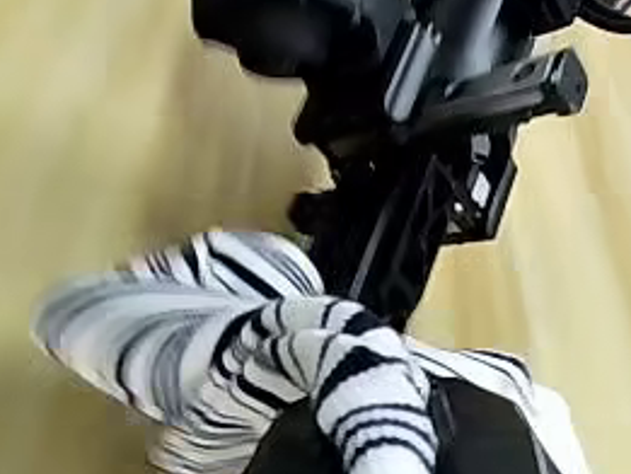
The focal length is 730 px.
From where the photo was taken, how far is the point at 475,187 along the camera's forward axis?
0.23 m

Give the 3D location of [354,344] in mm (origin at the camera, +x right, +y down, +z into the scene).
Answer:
(4, 12, 83)

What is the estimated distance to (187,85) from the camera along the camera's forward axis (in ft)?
1.09

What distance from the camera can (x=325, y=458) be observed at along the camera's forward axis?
68 millimetres

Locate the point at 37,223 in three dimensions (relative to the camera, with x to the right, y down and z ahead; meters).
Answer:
(-0.085, -0.003, 0.246)

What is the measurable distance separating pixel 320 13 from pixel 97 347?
0.10 meters

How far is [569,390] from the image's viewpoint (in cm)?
31.4

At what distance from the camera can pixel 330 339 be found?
0.09 m

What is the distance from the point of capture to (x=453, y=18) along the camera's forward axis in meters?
0.23

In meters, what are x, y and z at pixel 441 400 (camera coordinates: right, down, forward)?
(0.013, 0.017, 0.075)

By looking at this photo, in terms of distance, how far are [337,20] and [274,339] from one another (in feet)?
0.40

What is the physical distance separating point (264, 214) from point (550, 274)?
16.3 centimetres

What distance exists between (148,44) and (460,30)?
0.16 metres

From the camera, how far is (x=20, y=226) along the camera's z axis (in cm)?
24.2

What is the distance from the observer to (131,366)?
0.14 meters

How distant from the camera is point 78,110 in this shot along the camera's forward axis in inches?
11.38
